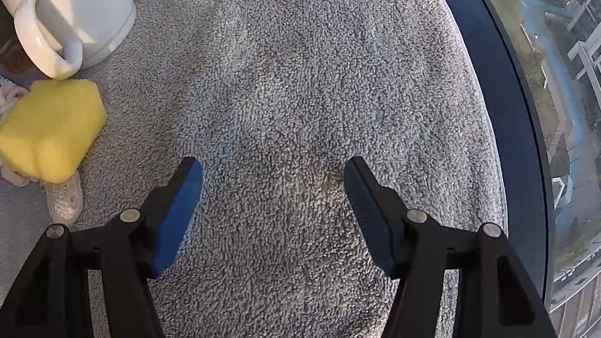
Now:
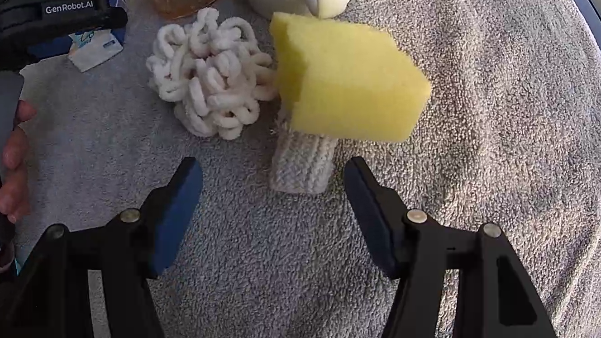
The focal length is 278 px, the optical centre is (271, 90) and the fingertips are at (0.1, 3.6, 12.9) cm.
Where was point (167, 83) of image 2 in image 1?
out of view
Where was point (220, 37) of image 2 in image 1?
[4, 112]
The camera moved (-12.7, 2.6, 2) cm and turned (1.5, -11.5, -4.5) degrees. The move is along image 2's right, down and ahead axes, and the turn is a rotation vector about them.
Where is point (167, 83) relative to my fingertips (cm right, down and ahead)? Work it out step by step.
In image 1: out of view, so can't triangulate
Depth by eye ≈ 13.6 cm
Right of the camera ≈ -5.4 cm
Down from the camera ≈ -0.4 cm
Offset = (right, down, depth) − fingertips = (-5.4, -0.4, 13.6) − (0.1, 3.6, 12.9) = (-5.5, -4.0, 0.7) cm
Between the fingers? no
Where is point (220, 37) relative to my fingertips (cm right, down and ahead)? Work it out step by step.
In image 1: (4, 112)
Lens distortion: too large to triangulate
Depth by eye ≈ 14.1 cm
Right of the camera ≈ -2.7 cm
Down from the camera ≈ -2.8 cm
Offset = (right, down, depth) − fingertips = (-2.7, -2.8, 14.1) − (0.1, 3.6, 12.9) = (-2.8, -6.4, 1.2) cm
Between the fingers? no
